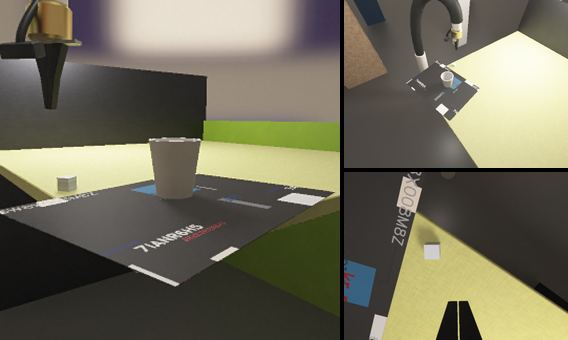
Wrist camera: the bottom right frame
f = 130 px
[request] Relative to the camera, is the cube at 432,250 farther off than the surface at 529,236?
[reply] no
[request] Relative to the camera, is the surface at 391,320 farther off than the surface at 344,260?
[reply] yes
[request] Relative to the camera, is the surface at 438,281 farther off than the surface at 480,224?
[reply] no
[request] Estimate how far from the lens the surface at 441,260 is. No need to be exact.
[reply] approx. 230mm
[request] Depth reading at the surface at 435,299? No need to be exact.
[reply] approx. 254mm
